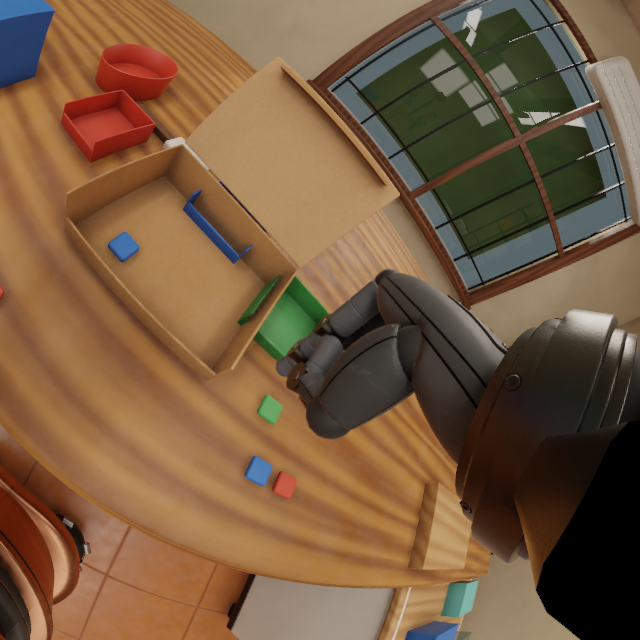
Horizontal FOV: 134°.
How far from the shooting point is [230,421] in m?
0.261

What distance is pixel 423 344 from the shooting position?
73 millimetres

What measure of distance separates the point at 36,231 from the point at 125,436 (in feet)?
0.713

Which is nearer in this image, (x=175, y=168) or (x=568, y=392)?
(x=568, y=392)

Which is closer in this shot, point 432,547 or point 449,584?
point 432,547

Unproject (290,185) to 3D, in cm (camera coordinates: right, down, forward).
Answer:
(-3.3, -15.1, 27.9)

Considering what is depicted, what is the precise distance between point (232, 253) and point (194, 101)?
1.209ft

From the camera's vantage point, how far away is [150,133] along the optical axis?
0.862 feet

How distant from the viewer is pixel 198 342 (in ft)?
0.862

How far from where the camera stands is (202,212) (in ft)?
1.016

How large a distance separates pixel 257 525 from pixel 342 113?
1.927 m

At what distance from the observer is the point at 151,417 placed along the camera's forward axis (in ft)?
0.666

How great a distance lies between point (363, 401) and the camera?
0.081m

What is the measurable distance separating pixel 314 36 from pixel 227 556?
2.250m

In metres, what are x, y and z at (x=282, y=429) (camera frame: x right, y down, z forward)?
(-0.045, 0.130, 0.305)

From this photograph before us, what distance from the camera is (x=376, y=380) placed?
0.257 ft

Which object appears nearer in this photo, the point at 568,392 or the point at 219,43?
the point at 568,392

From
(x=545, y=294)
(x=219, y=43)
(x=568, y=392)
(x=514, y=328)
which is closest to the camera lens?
(x=568, y=392)

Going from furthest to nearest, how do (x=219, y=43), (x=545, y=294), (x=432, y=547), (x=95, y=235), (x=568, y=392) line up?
(x=545, y=294), (x=219, y=43), (x=432, y=547), (x=95, y=235), (x=568, y=392)

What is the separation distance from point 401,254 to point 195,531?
34.36 inches

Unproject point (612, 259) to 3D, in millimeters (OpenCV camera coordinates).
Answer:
(2411, -499, 1272)

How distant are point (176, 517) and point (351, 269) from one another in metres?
0.513

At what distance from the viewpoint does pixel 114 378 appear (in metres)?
0.189
